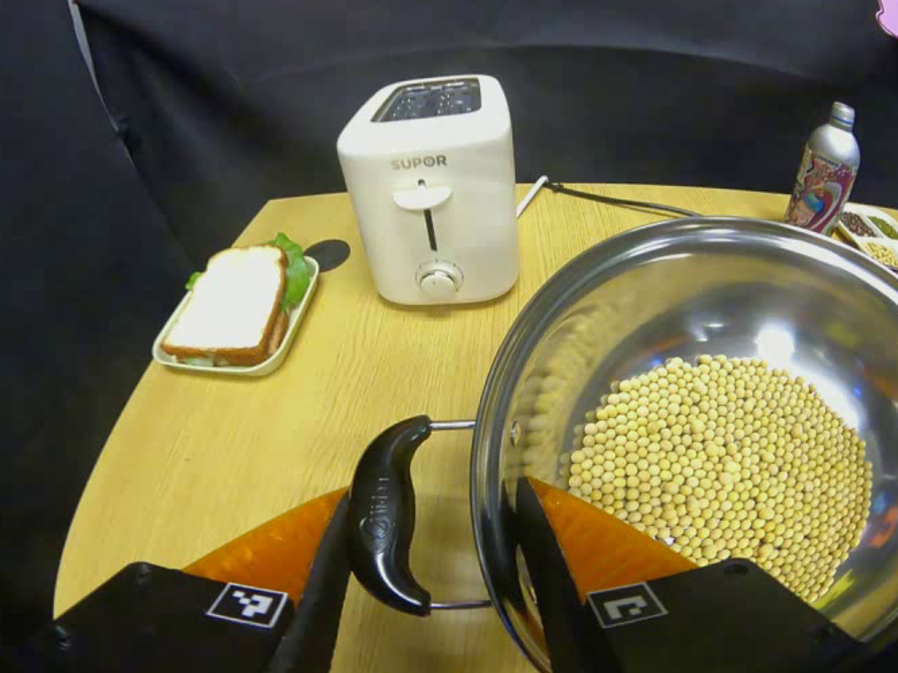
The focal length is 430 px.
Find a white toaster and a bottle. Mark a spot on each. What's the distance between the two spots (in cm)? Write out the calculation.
White toaster: at (428, 136), depth ≈ 25.4 cm
Bottle: at (811, 217), depth ≈ 32.3 cm
Difference in the image plane ≈ 38.8 cm
Depth difference = 32.3 - 25.4 = 6.9 cm
Straight-line distance = √(difference in the image plane² + depth difference²) = √(38.8² + 6.9²) = 39.4 cm
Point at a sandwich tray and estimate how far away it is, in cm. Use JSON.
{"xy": [266, 366], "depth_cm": 30.1}
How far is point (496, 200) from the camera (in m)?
0.285
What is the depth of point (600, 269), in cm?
17.9
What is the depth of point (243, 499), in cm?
23.2
